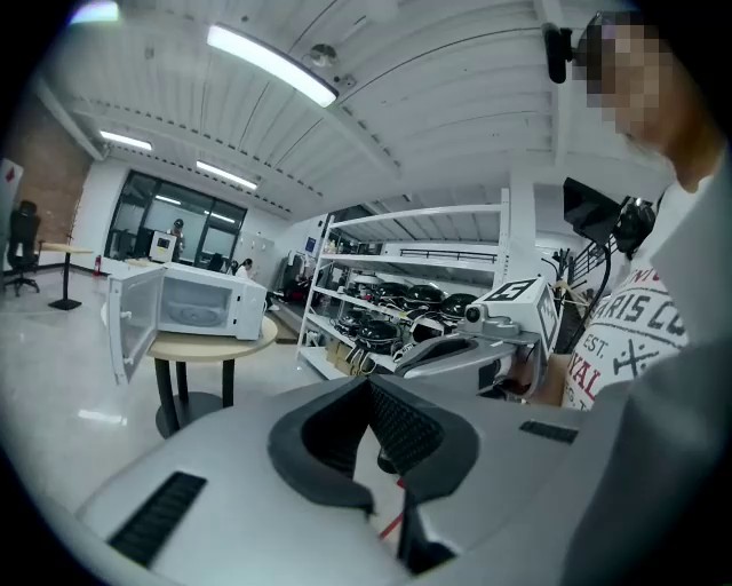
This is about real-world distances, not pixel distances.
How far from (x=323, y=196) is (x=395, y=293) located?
3.342m

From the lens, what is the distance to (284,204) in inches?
176.16

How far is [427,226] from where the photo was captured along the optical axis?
168.5cm

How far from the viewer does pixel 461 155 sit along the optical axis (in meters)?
1.666

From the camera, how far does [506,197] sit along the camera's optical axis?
950 mm

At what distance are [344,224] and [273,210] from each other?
3.934 m

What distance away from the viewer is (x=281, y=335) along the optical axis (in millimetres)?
2906

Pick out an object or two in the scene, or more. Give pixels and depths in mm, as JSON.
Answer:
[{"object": "microwave", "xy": [212, 302], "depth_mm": 616}]

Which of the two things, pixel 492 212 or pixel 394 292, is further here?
pixel 394 292

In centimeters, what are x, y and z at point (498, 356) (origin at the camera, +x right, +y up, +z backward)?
(10.9, -5.2, -11.7)

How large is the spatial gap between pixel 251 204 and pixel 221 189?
3.217 feet

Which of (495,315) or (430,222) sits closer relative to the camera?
(495,315)

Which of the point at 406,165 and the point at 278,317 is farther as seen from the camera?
the point at 278,317

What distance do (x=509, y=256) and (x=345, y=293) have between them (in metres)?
1.674

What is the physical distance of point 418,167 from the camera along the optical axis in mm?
2149

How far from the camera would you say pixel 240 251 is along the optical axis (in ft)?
13.459

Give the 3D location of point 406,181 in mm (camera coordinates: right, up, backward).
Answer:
(652, 1787, -2443)

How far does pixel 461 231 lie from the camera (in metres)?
1.560
